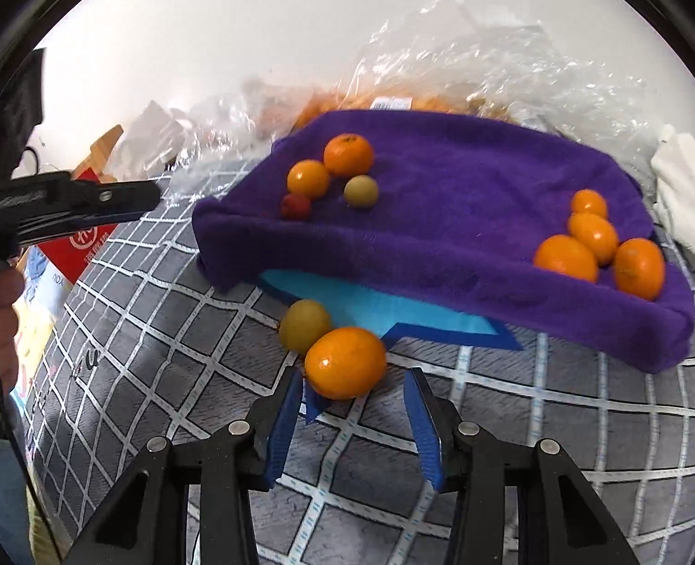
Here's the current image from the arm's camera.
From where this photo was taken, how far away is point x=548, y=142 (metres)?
About 0.201 metres.
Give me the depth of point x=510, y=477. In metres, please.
Looks like 0.056 metres.
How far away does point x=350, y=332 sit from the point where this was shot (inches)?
Looks like 4.6 inches.
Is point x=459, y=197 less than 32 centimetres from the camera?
yes
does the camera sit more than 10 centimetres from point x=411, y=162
yes
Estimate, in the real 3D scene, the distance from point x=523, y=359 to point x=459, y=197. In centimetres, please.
Approximately 12.9 centimetres.
